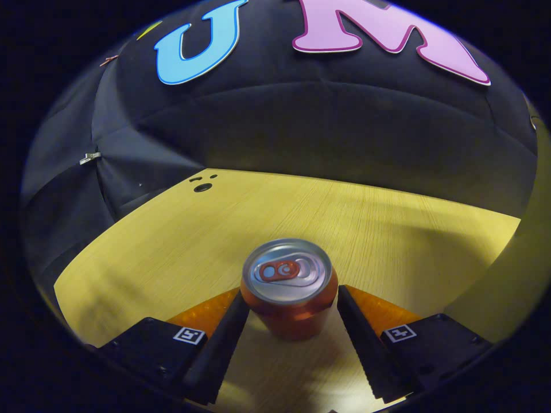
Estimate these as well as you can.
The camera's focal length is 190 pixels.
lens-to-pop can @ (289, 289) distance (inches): 3.5
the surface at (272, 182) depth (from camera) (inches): 18.8
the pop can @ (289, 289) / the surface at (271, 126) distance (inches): 15.0
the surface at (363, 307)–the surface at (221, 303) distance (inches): 3.8
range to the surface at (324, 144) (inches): 14.2
